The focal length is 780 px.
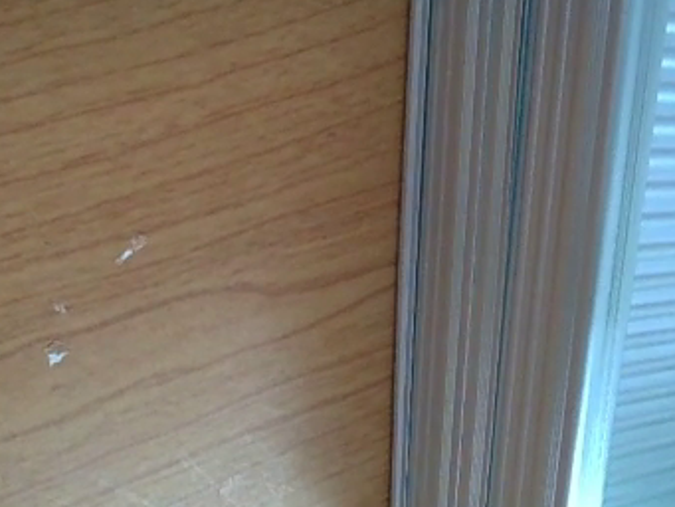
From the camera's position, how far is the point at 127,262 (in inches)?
5.93

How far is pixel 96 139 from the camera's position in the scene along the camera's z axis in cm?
14.4

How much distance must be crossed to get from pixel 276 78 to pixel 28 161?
0.161ft

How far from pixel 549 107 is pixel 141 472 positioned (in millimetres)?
109

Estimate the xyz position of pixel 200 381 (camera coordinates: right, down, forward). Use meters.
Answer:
(-0.029, 0.027, 0.162)

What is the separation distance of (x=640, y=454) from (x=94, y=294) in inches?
4.18

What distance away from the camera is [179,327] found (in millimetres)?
158

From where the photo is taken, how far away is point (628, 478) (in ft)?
0.447

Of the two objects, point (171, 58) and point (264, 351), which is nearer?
point (171, 58)

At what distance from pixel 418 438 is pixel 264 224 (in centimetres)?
6.0

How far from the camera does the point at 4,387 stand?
5.76 inches

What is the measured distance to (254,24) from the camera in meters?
0.151

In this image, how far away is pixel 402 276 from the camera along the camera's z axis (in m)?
0.172

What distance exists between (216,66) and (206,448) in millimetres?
80

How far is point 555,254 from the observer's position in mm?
127

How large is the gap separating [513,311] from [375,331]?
46mm

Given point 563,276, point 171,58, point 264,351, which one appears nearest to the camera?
point 563,276

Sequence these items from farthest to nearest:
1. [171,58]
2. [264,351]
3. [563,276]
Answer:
[264,351] > [171,58] > [563,276]

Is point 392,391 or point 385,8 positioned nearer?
point 385,8

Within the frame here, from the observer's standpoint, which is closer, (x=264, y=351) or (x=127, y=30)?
(x=127, y=30)

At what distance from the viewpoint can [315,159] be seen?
0.161 m

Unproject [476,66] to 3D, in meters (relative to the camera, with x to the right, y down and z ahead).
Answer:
(0.025, -0.034, 0.142)

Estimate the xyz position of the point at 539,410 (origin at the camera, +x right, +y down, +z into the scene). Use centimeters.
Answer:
(3.5, 2.8, 13.3)
